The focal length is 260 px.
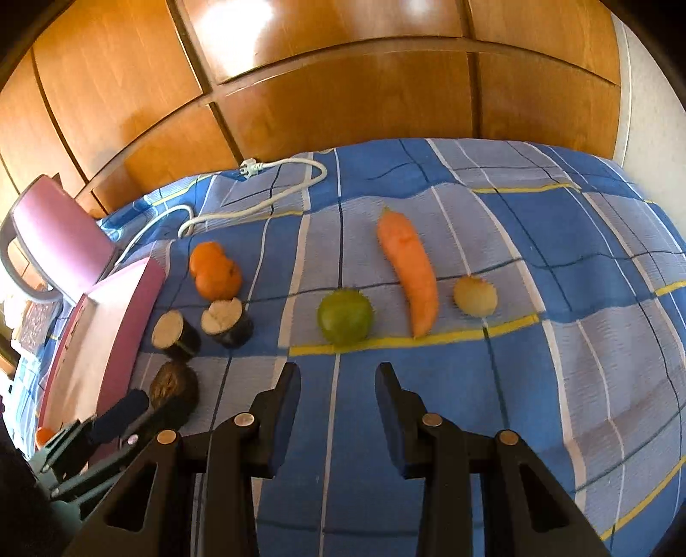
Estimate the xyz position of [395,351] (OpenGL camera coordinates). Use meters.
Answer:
(0.034, -0.031, -0.150)

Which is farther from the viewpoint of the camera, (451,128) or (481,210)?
(451,128)

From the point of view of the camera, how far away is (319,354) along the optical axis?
16.1 cm

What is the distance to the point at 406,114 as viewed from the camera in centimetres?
31.1

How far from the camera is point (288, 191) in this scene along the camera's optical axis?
26.9 cm

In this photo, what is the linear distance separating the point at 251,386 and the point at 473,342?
140mm

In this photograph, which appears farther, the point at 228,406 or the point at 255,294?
the point at 255,294

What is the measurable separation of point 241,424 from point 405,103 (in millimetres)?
415

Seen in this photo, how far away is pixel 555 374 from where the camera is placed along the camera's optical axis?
109 millimetres

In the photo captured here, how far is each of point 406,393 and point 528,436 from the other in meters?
0.081

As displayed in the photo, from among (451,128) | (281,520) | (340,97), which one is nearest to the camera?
(281,520)

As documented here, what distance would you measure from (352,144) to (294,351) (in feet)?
1.095

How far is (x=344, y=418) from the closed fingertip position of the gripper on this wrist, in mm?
28

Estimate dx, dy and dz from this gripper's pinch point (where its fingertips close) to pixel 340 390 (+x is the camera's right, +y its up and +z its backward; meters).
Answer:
(0.001, -0.016, -0.014)

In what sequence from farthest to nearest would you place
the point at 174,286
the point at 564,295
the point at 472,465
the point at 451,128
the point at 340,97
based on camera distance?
the point at 451,128, the point at 340,97, the point at 174,286, the point at 564,295, the point at 472,465

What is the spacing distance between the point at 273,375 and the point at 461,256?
0.514 feet

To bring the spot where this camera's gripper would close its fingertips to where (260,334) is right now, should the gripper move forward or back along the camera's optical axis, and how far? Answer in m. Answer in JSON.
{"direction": "forward", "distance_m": 0.053}

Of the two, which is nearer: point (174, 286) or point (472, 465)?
point (472, 465)

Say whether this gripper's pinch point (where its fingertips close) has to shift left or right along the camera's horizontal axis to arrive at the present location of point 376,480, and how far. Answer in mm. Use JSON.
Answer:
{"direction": "right", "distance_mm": 18}

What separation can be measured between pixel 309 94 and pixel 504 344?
38.2 cm

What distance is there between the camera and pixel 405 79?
26.7 cm

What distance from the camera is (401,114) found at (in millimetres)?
312

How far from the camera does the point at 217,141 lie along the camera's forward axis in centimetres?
34.1

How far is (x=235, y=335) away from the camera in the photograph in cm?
17.1

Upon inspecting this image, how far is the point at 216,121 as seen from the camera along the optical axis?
313 millimetres

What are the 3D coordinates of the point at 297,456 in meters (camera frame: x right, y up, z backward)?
(-0.021, -0.084, -0.122)

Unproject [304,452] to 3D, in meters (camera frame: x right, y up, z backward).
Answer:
(-0.017, -0.082, -0.123)
